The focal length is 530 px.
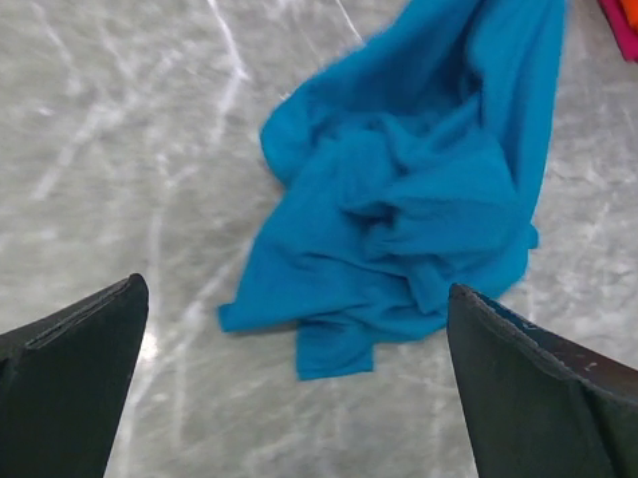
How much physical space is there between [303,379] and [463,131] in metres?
0.192

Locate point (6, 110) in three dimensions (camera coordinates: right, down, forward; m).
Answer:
(-0.218, -0.090, 0.360)

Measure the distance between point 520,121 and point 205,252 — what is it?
0.732 feet

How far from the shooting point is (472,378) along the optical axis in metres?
0.125

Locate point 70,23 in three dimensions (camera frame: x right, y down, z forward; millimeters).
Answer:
(-189, -164, 391)

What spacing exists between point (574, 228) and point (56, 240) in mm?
403

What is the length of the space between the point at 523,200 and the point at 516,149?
33 mm

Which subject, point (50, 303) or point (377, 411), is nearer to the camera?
point (50, 303)

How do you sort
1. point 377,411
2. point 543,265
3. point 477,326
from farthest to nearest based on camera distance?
point 543,265 → point 377,411 → point 477,326

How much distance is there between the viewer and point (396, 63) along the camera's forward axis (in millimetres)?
337

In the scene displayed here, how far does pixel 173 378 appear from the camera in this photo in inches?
13.18

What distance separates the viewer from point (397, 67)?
339 mm

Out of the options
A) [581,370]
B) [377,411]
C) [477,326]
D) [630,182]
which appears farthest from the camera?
[630,182]

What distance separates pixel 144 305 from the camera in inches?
5.94

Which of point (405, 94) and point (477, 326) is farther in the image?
point (405, 94)

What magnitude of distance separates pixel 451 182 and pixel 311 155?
9.9cm

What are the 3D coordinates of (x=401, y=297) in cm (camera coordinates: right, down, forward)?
(5.3, 3.8, 33.9)

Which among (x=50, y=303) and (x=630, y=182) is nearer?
(x=50, y=303)

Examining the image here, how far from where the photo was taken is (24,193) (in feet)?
1.137

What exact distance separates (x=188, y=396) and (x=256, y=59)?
26.2 cm

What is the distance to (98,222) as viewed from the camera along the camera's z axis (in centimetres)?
35.2

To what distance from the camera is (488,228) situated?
1.020 feet

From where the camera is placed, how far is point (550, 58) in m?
0.316
